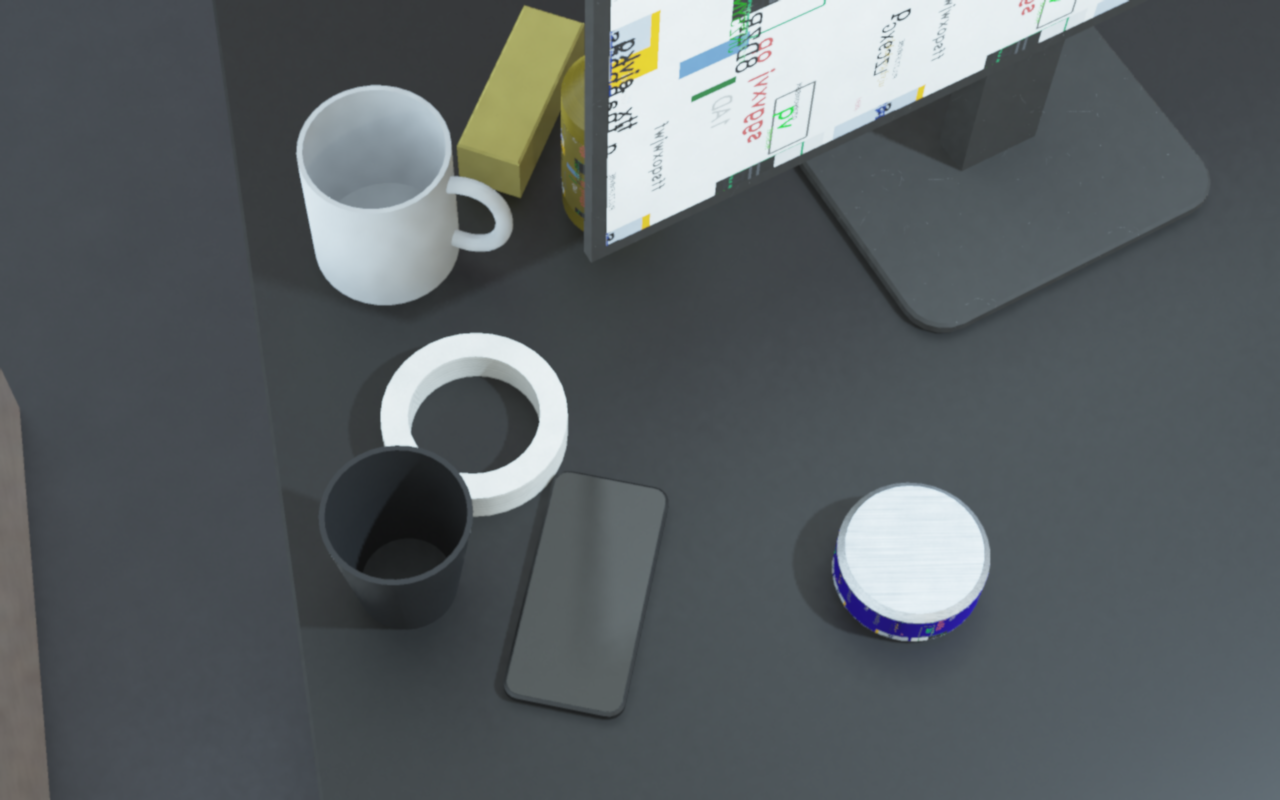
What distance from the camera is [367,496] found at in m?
1.232

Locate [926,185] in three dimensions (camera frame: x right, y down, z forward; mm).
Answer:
(176, -132, 1391)

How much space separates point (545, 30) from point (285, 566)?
0.778 m

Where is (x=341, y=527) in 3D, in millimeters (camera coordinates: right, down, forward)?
(-161, 69, 1221)

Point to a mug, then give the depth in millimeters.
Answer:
[385,170], 1377 millimeters

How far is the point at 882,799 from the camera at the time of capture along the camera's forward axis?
1.218 m

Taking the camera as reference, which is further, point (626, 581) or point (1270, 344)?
point (1270, 344)

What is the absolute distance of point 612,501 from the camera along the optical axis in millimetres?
1288

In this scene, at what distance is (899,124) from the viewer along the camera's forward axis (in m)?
1.412

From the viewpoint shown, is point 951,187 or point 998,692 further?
point 951,187

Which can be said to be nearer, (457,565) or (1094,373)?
(457,565)

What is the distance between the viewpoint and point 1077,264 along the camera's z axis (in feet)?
4.489

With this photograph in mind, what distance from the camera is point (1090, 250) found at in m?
1.372

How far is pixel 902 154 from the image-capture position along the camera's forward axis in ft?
4.597

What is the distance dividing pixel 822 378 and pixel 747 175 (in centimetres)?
15.9

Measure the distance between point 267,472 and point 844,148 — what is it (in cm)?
85.0

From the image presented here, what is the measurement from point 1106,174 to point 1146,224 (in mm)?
42

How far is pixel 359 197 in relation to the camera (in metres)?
1.384
